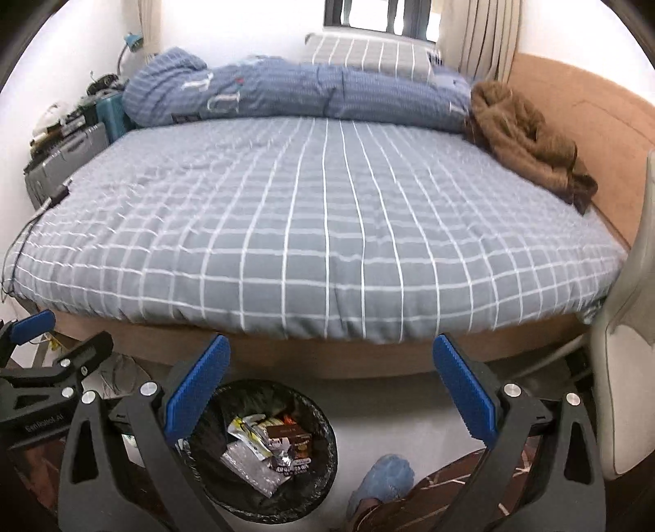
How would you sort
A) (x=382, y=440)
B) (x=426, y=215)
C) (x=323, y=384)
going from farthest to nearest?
(x=323, y=384)
(x=382, y=440)
(x=426, y=215)

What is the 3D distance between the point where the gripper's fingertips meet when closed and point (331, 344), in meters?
0.226

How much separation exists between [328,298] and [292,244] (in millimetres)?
78

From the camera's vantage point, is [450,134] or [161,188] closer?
[161,188]

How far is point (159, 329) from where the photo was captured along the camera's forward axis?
31.5cm

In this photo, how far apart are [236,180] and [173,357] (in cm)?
36.0

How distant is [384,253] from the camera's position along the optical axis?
1.029ft

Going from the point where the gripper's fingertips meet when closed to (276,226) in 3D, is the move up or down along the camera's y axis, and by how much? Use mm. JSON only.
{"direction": "up", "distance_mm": 89}

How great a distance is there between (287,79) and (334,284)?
33.89 inches

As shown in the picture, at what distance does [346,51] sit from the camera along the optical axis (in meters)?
0.844

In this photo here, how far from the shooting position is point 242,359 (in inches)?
14.92

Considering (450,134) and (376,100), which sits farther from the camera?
(450,134)

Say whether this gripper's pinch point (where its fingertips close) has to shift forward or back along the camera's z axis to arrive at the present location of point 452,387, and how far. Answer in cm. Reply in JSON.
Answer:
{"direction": "back", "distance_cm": 4.0}

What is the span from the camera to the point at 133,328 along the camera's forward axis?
0.317m

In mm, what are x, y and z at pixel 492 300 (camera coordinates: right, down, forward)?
(217, 47, 293)

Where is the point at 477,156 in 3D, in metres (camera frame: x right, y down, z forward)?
(0.510, -0.389, 0.724)

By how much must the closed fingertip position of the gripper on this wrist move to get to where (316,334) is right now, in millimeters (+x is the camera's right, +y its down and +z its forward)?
(-21, 42, 157)

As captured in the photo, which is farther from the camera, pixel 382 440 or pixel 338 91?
pixel 338 91

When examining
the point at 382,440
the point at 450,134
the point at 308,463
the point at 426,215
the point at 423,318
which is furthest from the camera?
the point at 450,134

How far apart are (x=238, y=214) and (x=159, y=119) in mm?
1006

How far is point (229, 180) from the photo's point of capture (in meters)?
0.430

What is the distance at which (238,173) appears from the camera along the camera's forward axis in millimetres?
451

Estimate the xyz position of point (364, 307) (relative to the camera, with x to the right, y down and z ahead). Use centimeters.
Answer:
(3.5, 4.6, 28.2)

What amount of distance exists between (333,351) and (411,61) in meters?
1.159

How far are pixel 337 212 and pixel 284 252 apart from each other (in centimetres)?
11.4

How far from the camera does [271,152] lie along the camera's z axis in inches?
21.13

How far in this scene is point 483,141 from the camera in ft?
2.611
